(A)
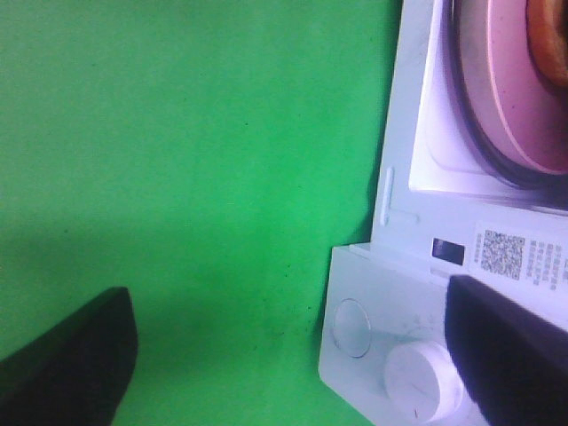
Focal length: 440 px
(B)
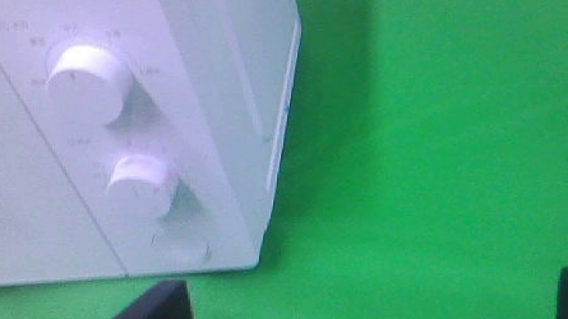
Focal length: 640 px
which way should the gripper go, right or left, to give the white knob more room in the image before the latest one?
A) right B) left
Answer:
B)
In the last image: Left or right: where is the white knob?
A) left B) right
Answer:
A)
